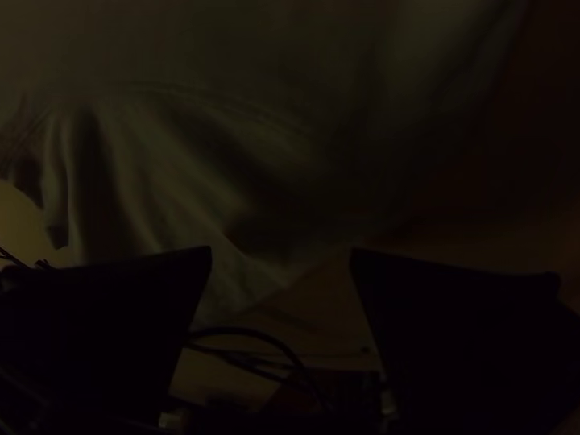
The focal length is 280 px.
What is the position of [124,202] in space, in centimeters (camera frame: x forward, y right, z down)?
(12.2, -8.3, -0.5)

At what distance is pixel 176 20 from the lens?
67mm

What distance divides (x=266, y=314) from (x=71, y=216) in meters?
0.14

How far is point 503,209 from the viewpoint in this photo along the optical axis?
103 mm

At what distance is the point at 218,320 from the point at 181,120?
0.448ft

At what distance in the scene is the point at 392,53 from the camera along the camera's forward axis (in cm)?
6.9

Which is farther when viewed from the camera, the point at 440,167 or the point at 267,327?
the point at 267,327

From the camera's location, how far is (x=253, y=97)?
3.31 inches

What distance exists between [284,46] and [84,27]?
82 mm

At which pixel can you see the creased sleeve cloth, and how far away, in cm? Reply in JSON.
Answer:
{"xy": [162, 185], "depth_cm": 11.2}

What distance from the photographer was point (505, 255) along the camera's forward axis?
0.398 feet

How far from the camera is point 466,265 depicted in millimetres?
128

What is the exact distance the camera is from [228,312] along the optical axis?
16.8 cm

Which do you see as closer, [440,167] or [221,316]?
[440,167]

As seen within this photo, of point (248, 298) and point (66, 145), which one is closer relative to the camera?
point (66, 145)

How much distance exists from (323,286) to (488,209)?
0.09m

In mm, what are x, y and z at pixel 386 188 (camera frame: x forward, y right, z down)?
(100, 37, -10)

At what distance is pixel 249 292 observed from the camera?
0.15 meters
